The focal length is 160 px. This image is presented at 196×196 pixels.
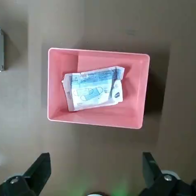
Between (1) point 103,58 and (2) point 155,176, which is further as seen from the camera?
(1) point 103,58

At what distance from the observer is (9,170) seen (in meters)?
0.72

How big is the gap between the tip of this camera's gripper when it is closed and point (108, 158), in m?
0.54

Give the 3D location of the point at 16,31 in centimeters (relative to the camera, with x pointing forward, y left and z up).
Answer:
(61.3, 30.6, 25.2)

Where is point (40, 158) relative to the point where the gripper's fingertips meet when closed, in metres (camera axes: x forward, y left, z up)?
(-0.024, 0.047, 0.006)

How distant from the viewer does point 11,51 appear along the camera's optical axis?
628mm

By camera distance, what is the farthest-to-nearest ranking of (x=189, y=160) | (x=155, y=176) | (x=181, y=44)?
1. (x=189, y=160)
2. (x=181, y=44)
3. (x=155, y=176)

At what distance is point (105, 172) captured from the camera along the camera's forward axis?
0.67m

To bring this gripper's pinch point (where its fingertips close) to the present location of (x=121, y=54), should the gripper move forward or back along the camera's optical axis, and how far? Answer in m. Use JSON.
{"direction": "forward", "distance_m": 0.345}

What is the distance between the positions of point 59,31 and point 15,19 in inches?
6.90

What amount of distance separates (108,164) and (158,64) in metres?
0.45

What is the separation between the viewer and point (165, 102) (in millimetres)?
586

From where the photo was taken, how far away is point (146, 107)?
1.966 ft

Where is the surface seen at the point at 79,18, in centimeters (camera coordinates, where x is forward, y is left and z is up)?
(57.7, 6.7, 29.0)

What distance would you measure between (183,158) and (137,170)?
0.19 metres

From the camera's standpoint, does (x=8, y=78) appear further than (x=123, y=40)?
Yes

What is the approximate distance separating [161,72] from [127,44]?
0.535 feet

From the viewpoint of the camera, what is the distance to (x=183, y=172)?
2.043 ft

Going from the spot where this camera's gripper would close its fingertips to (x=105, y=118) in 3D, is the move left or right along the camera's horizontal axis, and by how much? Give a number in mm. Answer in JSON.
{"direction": "right", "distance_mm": 27}

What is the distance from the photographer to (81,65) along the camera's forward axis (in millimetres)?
602

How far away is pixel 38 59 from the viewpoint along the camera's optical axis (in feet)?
2.04

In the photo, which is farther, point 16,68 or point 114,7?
point 16,68

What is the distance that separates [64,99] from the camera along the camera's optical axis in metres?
0.63

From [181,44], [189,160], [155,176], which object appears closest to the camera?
[155,176]

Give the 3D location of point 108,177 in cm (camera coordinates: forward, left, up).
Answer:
(66.7, -4.5, -34.0)

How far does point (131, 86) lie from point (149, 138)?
0.22 m

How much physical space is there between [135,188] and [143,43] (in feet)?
1.94
